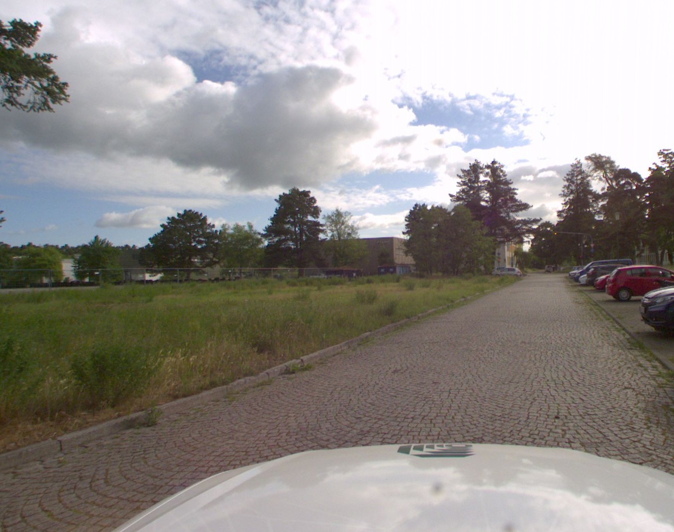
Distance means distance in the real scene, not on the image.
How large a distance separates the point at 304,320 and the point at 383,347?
76.9 inches

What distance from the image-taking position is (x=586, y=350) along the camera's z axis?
7614 millimetres

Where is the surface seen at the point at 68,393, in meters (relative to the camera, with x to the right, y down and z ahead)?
(-2.98, 1.46, 6.01)

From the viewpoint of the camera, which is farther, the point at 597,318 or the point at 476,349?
the point at 597,318

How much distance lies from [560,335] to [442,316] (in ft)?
18.4

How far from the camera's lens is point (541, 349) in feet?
26.1

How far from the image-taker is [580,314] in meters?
13.1

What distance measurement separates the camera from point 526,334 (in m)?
9.41

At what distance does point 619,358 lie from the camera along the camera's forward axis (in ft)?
22.6

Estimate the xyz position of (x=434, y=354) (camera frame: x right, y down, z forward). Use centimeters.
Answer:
(184, 161, 825)

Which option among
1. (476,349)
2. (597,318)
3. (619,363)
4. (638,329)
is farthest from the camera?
(597,318)

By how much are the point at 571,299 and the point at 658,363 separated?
1382 centimetres

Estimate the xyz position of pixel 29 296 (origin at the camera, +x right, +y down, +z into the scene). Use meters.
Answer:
(-14.88, 1.54, 26.57)

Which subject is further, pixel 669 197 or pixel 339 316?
pixel 669 197

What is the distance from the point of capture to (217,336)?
9.32 metres

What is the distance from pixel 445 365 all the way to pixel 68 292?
2610 cm

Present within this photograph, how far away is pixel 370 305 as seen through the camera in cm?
1480

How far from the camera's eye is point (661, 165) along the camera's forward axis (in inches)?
2401

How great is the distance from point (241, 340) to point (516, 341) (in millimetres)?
5207

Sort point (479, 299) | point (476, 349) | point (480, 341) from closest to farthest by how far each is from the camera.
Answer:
point (476, 349), point (480, 341), point (479, 299)

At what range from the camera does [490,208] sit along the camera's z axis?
7433 centimetres

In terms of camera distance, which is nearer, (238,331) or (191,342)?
(191,342)

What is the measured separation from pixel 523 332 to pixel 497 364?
334cm
